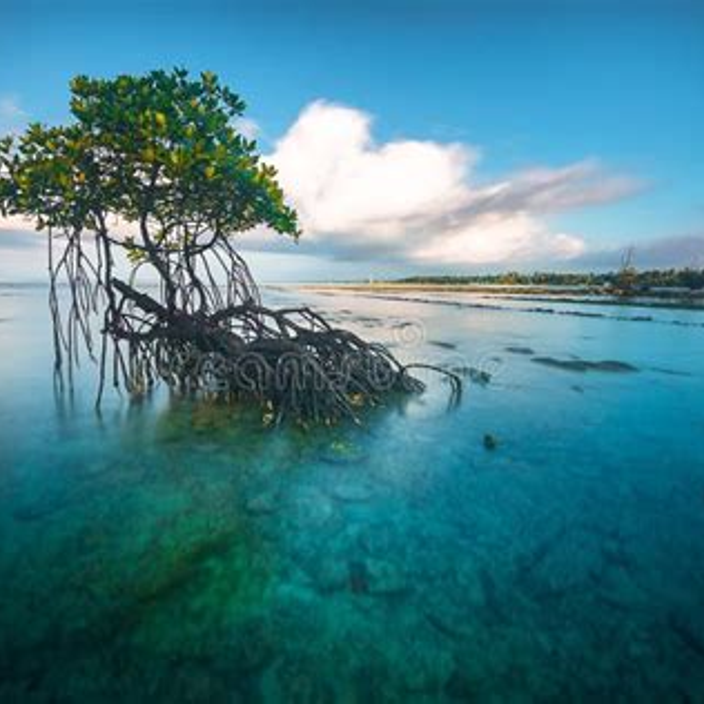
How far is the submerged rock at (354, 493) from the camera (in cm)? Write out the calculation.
Endpoints: (331, 492), (372, 492)
Real size ≈ 40.2 cm
Apparent size = 372 − 331 = 41 px
Focal length ≈ 380 px
Distance from the camera = focal length × real size / apparent size = 380 × 40.2 / 41 = 372.6 cm
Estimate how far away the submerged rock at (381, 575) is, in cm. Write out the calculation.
Endpoints: (347, 581), (407, 581)
Real size ≈ 40.7 cm
Apparent size = 407 − 347 = 60 px
Distance from the camera = focal length × real size / apparent size = 380 × 40.7 / 60 = 257.8 cm
